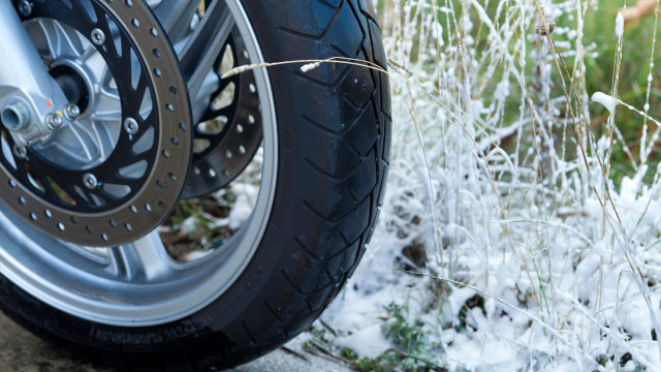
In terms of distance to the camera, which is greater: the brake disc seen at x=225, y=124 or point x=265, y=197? the brake disc seen at x=225, y=124
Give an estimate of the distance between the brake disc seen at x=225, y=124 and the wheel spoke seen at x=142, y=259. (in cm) 15.4 centimeters
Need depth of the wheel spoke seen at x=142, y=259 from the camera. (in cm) 113.0 centimeters
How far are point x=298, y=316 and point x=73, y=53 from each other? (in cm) 31.4 centimeters
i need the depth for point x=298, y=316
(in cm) 101.6 centimeters
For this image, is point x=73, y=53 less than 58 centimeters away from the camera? nope
